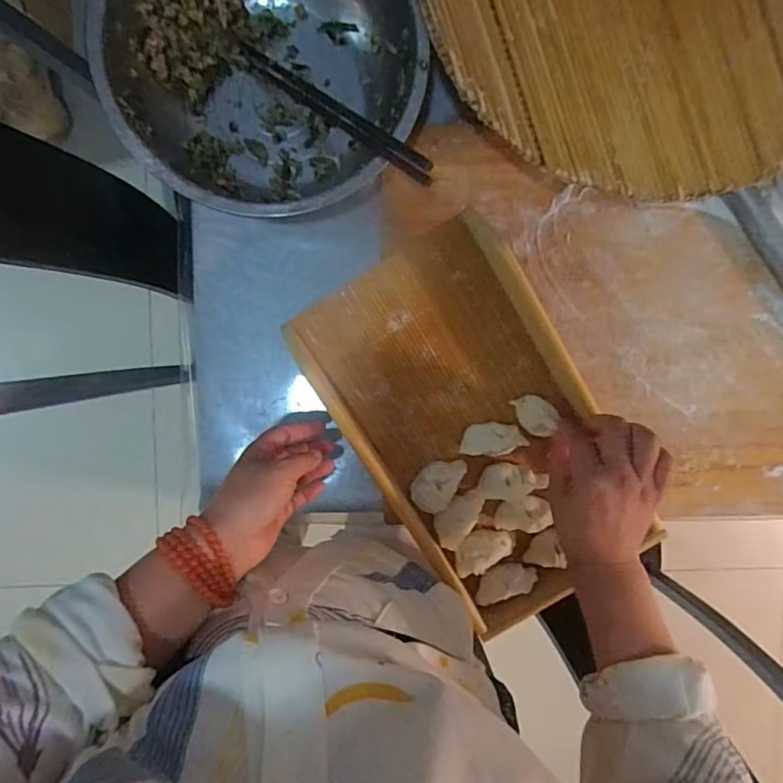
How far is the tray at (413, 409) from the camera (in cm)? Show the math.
Endpoints: (366, 272), (569, 596)
True size ≈ 34.8 cm
Size in the image = √((569 - 366)² + (596 - 272)²) = 382 px
Focal length ≈ 520 px
Distance = focal length × true size / size in the image = 520 × 34.8 / 382 = 47.4 cm
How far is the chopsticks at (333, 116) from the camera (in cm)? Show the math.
Endpoints: (241, 52), (430, 175)
True size ≈ 19.5 cm
Size in the image = √((430 - 241)² + (175 - 52)²) = 225 px
Distance = focal length × true size / size in the image = 520 × 19.5 / 225 = 45.1 cm
